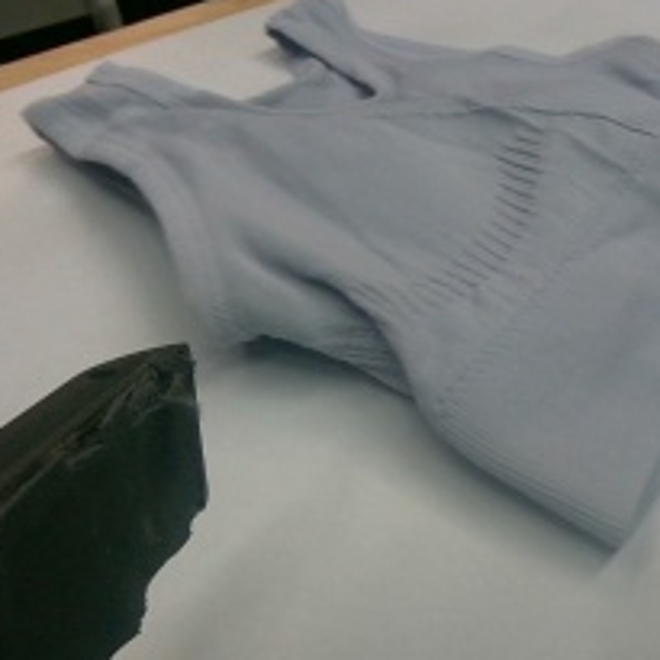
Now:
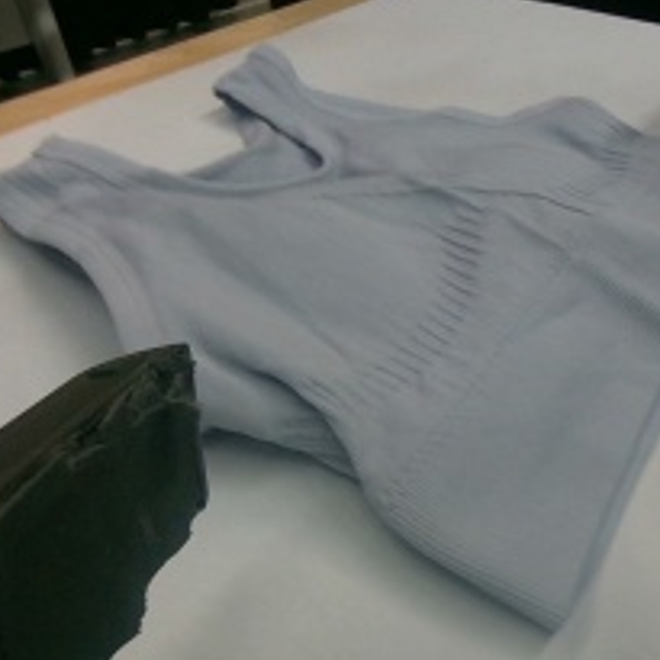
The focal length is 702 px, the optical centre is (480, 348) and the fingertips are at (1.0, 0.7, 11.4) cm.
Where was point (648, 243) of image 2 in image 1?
out of view
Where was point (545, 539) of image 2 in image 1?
[607, 456]
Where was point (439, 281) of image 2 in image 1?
[495, 199]
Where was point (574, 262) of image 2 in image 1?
[639, 184]
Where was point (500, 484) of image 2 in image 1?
[559, 400]
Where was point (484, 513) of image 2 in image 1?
[542, 427]
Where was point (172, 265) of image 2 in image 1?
[222, 177]
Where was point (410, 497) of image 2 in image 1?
[465, 406]
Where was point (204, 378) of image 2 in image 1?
[255, 283]
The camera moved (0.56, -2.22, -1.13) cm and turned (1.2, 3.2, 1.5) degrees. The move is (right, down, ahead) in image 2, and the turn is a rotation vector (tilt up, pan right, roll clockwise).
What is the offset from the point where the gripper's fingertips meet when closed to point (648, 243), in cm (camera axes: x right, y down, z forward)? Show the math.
In image 1: out of view, so can't triangulate
Depth: about 27.4 cm
Right of the camera = (x - centre x) * depth / focal length = (648 - 480) * 27.4 / 702 = 6.6 cm
Down from the camera = (y - centre y) * depth / focal length = (243 - 348) * 27.4 / 702 = -4.1 cm
Offset = (right, down, depth) - fingertips = (6.6, -4.1, 27.4) - (1.0, 0.7, 11.4) = (5.6, -4.8, 16.0) cm
Between the fingers? no
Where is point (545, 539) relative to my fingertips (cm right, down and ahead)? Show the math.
In image 1: (607, 456)
Lens distortion: small
With the camera's turn undone = (607, 456) rotated by (-1.2, -3.2, -1.5) degrees = (570, 467)
Parallax in y = 467 - 539 = -72 px
Pixels from centre = 467 - 348 = 119 px
Depth = (focal length * move down - pixels from centre * move ahead) / parallax = (702 * (-2.22) - 119 * (-1.13)) / (-72) = (-1558.44 - (-134.47)) / (-72) = -1423.97 / (-72) = 19.8 cm
Right of the camera = (x - centre x) * depth / focal length = (545 - 480) * 19.8 / 702 = 1.8 cm
Down from the camera = (y - centre y) * depth / focal length = (539 - 348) * 19.8 / 702 = 5.4 cm
Offset = (right, down, depth) - fingertips = (1.8, 5.4, 19.8) - (1.0, 0.7, 11.4) = (0.8, 4.7, 8.4) cm
Between the fingers? no
